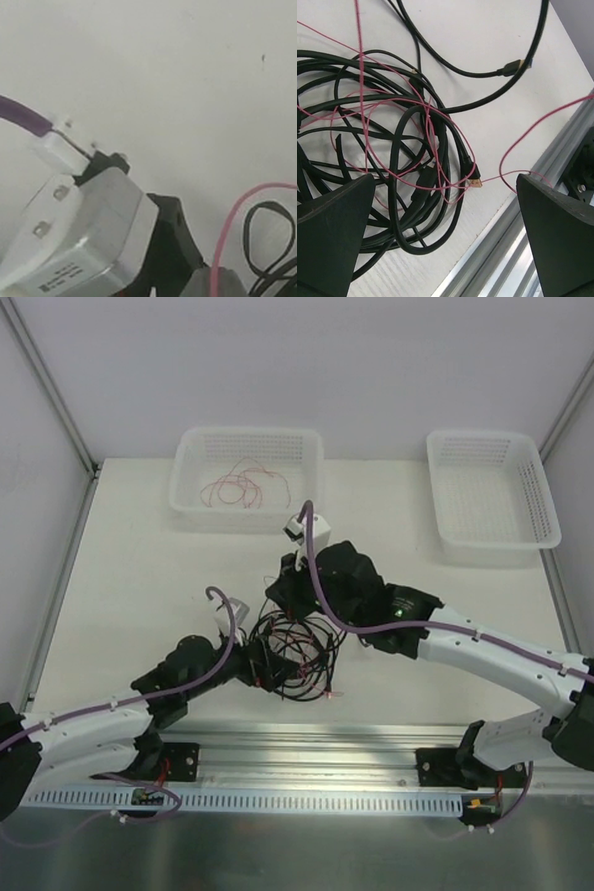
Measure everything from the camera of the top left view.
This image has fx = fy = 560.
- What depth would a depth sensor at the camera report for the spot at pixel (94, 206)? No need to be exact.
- around 18 cm
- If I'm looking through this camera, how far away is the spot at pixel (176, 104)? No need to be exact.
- around 47 cm
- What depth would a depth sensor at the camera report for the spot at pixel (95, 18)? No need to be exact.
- around 55 cm
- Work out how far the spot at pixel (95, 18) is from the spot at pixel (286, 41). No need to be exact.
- around 19 cm
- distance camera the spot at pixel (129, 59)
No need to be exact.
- around 51 cm
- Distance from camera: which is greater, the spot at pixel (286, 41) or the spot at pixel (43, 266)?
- the spot at pixel (286, 41)
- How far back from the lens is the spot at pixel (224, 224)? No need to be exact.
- around 41 cm
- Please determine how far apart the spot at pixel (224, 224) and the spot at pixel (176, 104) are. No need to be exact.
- around 11 cm
